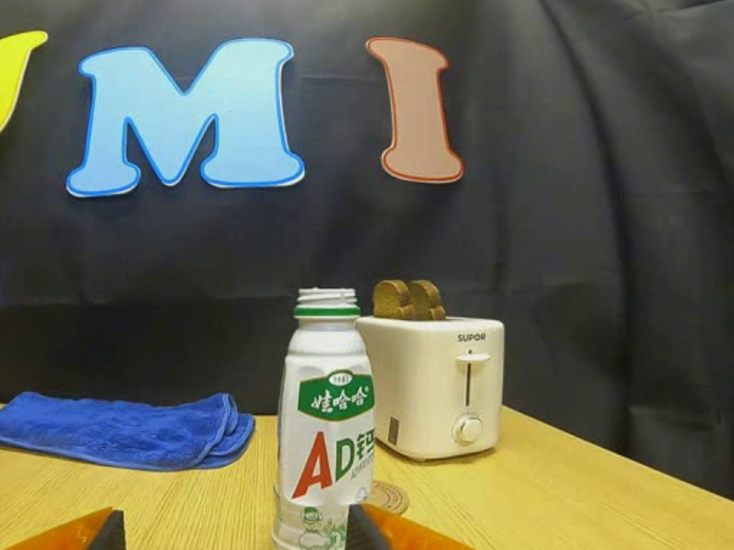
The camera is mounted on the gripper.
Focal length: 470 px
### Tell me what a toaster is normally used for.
It is normally used for browning slices of bread with heat.

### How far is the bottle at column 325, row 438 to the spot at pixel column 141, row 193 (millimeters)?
around 514 mm

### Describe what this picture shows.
An open white bottle stands on a wooden table in front of a cream toaster holding bread, with a blue cloth to the left and colourful letters on a black backdrop behind.

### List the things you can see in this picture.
A white bottle, a toaster with bread, a folded blue cloth, a wooden table, large letters on a dark backdrop, and orange gripper tips.

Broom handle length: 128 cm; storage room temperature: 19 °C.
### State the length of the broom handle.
128 cm

